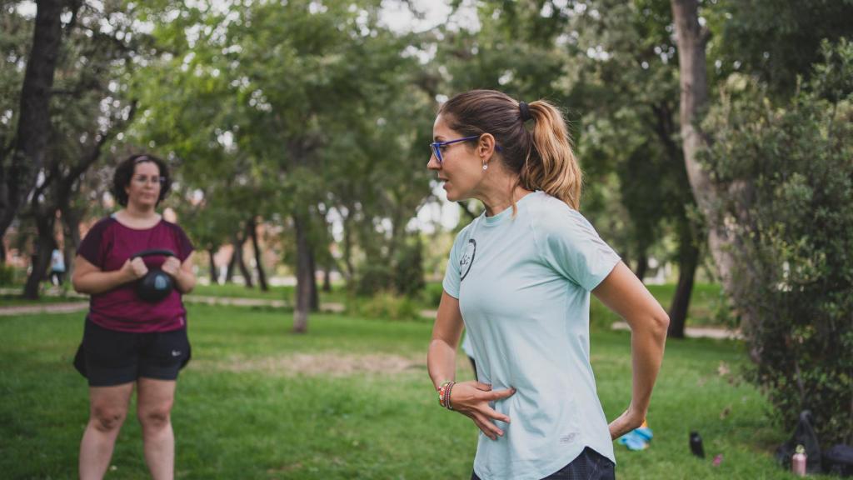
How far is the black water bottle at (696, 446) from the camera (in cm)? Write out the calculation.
Edge pixels: (693, 431), (699, 458)
Actual size ≈ 23.5 cm
Size in the image = √((699 − 693)² + (458 − 431)²) = 28 px
Focal length ≈ 800 px
Depth = focal length × actual size / size in the image = 800 × 23.5 / 28 = 671.4 cm
